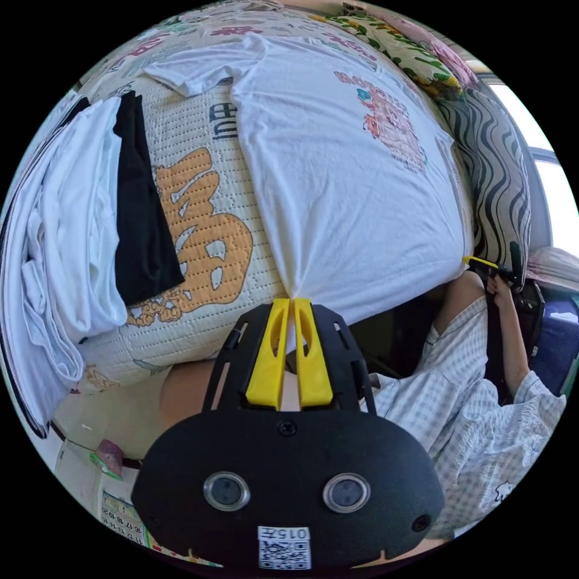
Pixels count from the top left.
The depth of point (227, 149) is 11.7 centimetres.
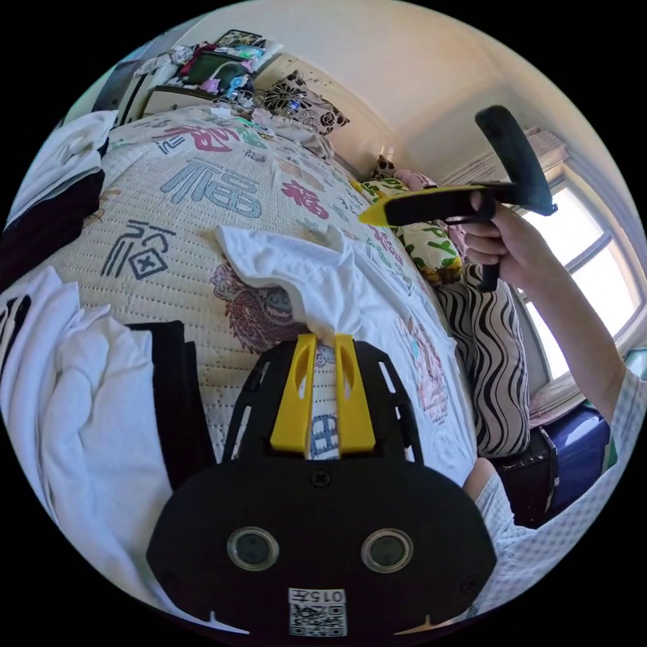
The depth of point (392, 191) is 100.2 centimetres.
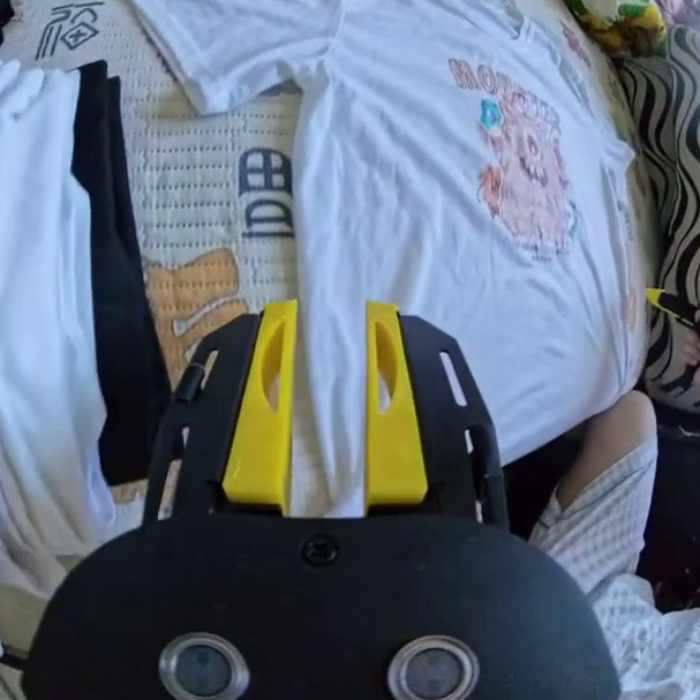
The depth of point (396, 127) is 21.4 centimetres.
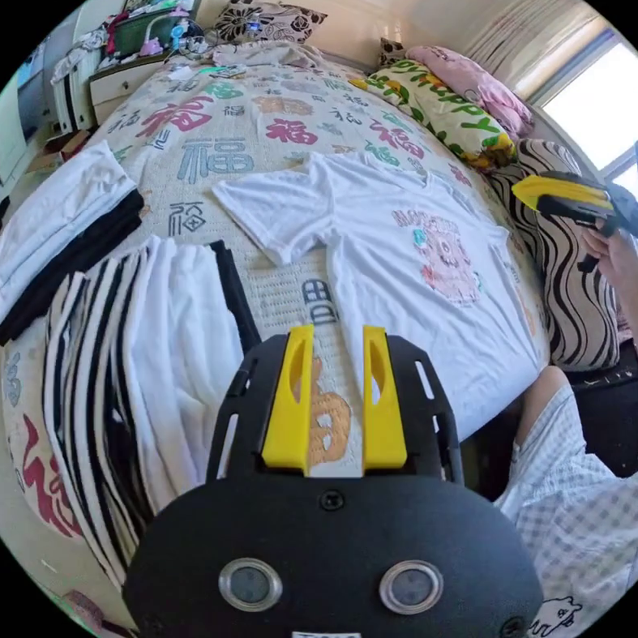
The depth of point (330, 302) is 29.0 centimetres.
